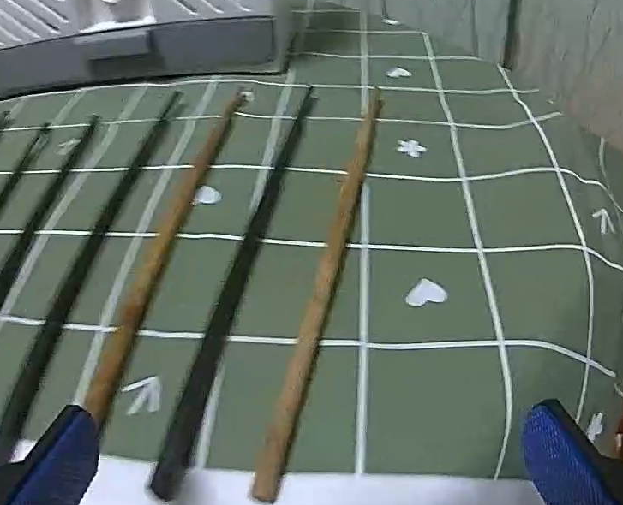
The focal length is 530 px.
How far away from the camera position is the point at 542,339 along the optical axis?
0.576 ft

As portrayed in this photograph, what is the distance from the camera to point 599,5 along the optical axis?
49.7 centimetres

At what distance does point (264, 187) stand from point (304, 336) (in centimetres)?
8.8

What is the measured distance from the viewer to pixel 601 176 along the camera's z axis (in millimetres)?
252

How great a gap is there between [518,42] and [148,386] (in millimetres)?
587

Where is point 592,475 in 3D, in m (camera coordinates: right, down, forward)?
(0.050, 0.040, 0.078)

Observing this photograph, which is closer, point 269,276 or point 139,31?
point 269,276

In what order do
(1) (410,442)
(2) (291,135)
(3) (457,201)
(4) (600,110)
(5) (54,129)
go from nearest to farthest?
(1) (410,442)
(3) (457,201)
(2) (291,135)
(5) (54,129)
(4) (600,110)

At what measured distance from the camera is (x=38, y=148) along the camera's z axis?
279 mm

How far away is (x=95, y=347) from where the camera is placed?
18.0 centimetres

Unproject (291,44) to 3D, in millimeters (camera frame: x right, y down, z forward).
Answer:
(-14, -156, 372)

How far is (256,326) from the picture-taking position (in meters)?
0.186

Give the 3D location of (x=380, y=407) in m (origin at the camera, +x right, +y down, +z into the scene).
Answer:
(0.022, 0.049, 0.160)

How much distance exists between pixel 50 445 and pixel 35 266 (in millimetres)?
144

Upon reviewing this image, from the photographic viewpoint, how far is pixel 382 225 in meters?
0.222

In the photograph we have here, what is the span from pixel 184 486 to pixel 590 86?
2.091 ft

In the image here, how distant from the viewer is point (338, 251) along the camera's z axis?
21.2cm

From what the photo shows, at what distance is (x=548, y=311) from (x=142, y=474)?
15.4 cm

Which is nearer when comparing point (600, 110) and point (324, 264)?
point (324, 264)

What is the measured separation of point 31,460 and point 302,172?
0.191m

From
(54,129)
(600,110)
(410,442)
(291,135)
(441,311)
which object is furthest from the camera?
(600,110)

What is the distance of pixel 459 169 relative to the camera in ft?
0.821
